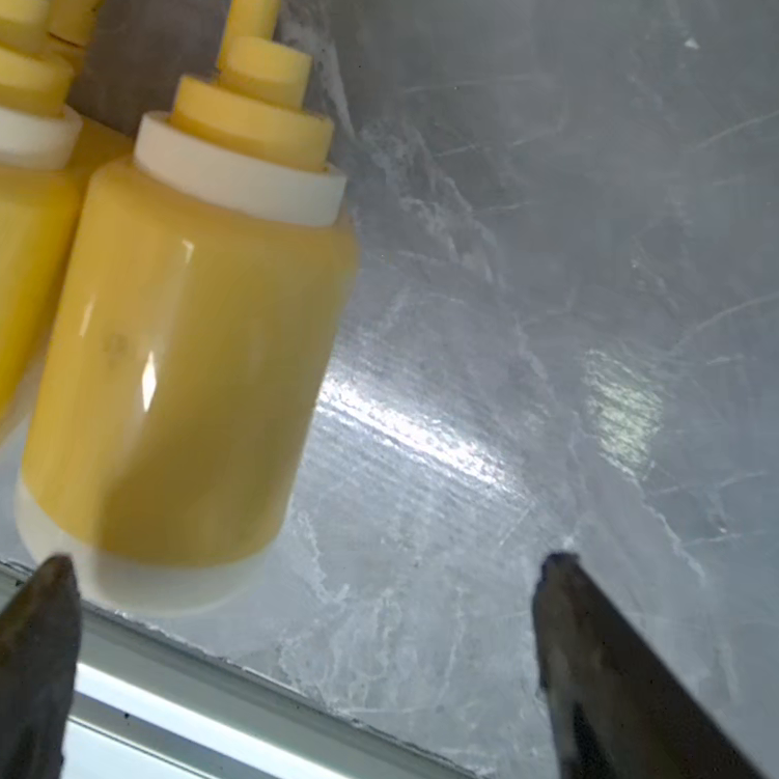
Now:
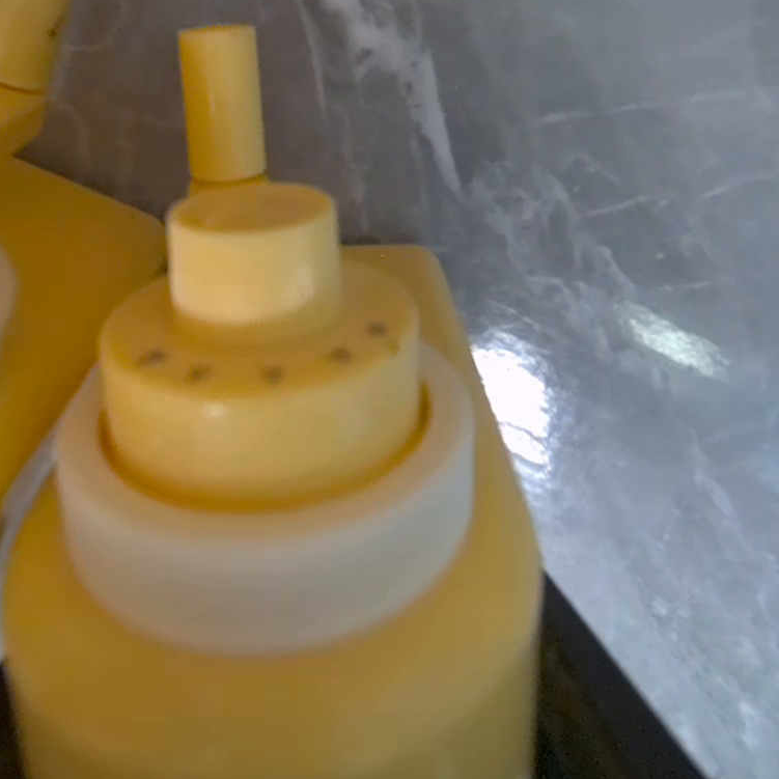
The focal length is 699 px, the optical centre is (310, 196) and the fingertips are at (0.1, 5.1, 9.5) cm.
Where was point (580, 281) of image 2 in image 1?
[434, 202]
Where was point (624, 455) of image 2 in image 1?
[470, 333]
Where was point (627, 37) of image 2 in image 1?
[458, 38]
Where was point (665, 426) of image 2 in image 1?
[497, 311]
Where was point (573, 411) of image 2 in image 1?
[432, 297]
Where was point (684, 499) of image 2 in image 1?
[512, 367]
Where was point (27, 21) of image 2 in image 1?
[80, 0]
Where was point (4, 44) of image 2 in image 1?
[64, 15]
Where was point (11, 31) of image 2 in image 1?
[70, 6]
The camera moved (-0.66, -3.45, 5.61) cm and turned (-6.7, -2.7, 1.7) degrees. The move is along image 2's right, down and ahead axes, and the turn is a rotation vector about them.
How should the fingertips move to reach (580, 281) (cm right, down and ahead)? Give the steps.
Same point in image 1: (434, 202)
Lens distortion: small
Without the rotation = (434, 202) rotated by (6.7, 2.7, -1.7) degrees = (468, 115)
Disparity in y = 115 - 281 = -166 px
Pixels from centre = 115 - 196 = -81 px
Depth = (focal length × move down - pixels from centre × move ahead) / disparity = (699 × (-3.45) - (-81) × 5.61) / (-166) = (-2411.55 - (-454.41)) / (-166) = -1957.14 / (-166) = 11.8 cm
Right of the camera = (x - centre x) × depth / focal length = (580 - 310) × 11.8 / 699 = 4.6 cm
Down from the camera = (y - centre y) × depth / focal length = (281 - 196) × 11.8 / 699 = 1.4 cm
From the fingertips = (right, down, depth) - fingertips = (4.6, 1.4, 11.8) - (0.1, 5.1, 9.5) = (4.5, -3.7, 2.3) cm
Between the fingers? no
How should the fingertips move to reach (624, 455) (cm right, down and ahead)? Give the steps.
Same point in image 1: (470, 333)
Lens distortion: small
Without the rotation = (470, 333) rotated by (6.7, 2.7, -1.7) degrees = (505, 246)
Disparity in y = 246 - 455 = -209 px
Pixels from centre = 246 - 196 = 50 px
Depth = (focal length × move down - pixels from centre × move ahead) / disparity = (699 × (-3.45) - 50 × 5.61) / (-209) = (-2411.55 - 280.5) / (-209) = -2692.05 / (-209) = 12.9 cm
Right of the camera ≈ 5.8 cm
Down from the camera ≈ 4.5 cm
From the fingertips = (right, down, depth) - fingertips = (5.8, 4.5, 12.9) - (0.1, 5.1, 9.5) = (5.7, -0.6, 3.4) cm
Between the fingers? no
